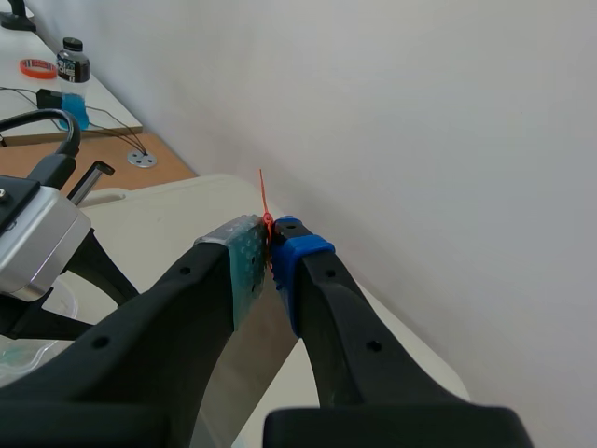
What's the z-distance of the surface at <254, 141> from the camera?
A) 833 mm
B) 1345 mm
A
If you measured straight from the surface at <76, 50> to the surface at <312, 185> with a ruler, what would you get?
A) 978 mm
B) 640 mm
B
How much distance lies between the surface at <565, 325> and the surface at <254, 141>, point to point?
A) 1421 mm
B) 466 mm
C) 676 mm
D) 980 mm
C
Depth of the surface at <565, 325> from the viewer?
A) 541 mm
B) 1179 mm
A
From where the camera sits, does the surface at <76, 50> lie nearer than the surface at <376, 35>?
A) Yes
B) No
B
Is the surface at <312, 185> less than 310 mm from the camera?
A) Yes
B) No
B
